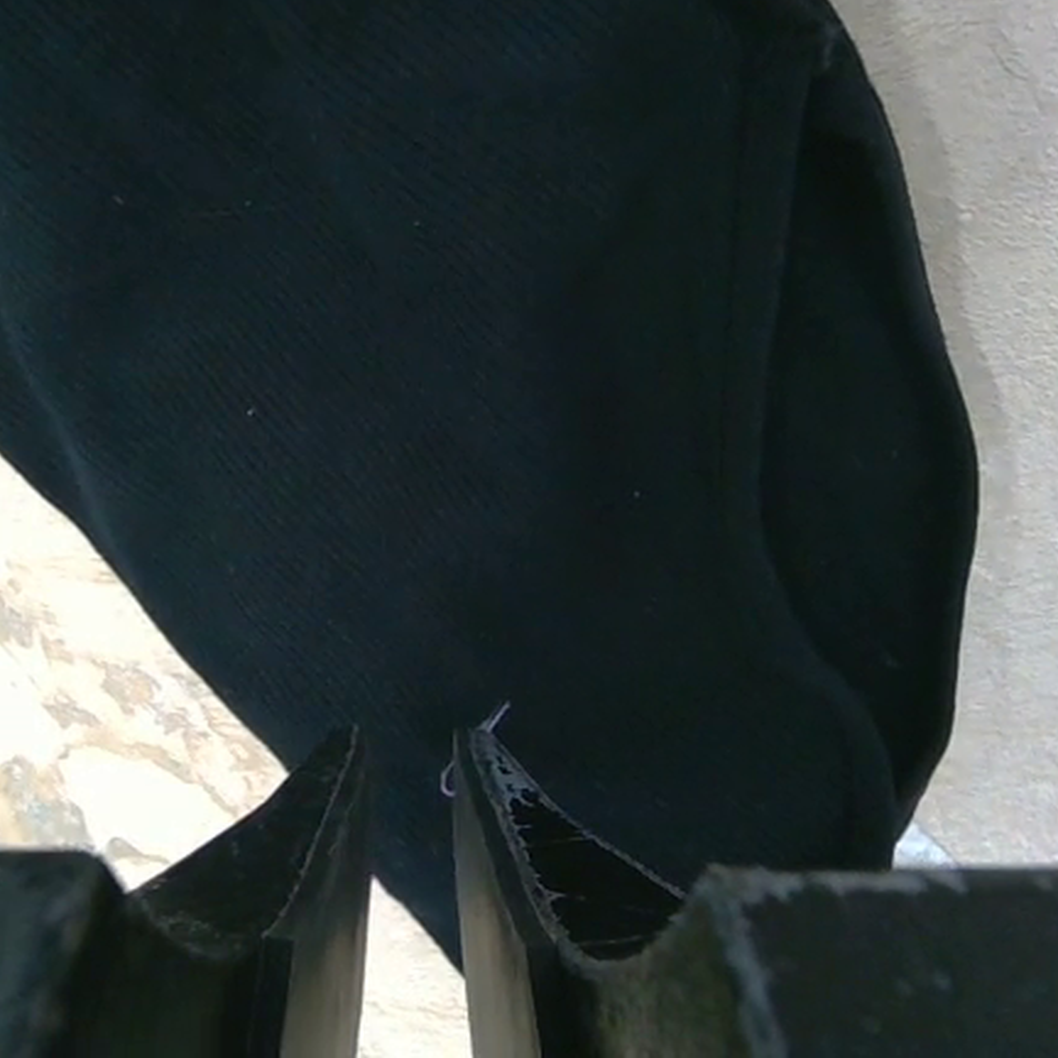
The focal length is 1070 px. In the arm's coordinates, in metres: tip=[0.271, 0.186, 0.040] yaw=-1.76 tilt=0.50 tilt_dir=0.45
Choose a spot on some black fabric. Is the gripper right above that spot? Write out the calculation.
Black fabric: pixel (356, 199)
Spot straight below the gripper: (442, 682)
Offset right in the image ≈ -0.012 m
Offset up in the image ≈ 0.071 m
Image right, in the arm's axes = (cos(yaw), sin(yaw)) = (cos(-1.76), sin(-1.76)) = (-0.188, -0.982)
Image up, in the arm's axes = (-sin(yaw), cos(yaw)) = (0.982, -0.188)
Move = offset right * image right + offset up * image up = -0.012 * (-0.188, -0.982) + 0.071 * (0.982, -0.188) = (0.072, -0.002) m
New position = tip + move = (0.271, 0.186) + (0.072, -0.002) = (0.343, 0.184) m
Distance to move = sqrt(0.072^2 + (-0.002)^2) = 0.072 m
Lined up (within 0.02 m)? 0.072 >= 0.02, so no
